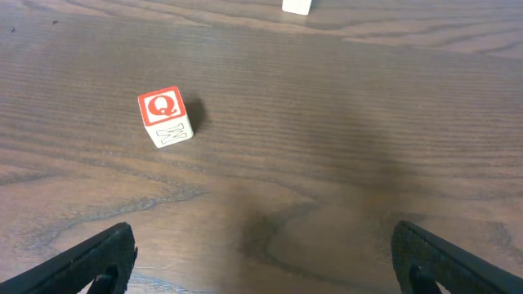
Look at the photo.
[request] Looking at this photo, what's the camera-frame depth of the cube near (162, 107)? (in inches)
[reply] The estimated depth of the cube near (162, 107) from the camera is 7.5 in.
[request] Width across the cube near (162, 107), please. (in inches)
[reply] A grasp on the cube near (162, 107) requires a jaw opening of about 1.2 in.
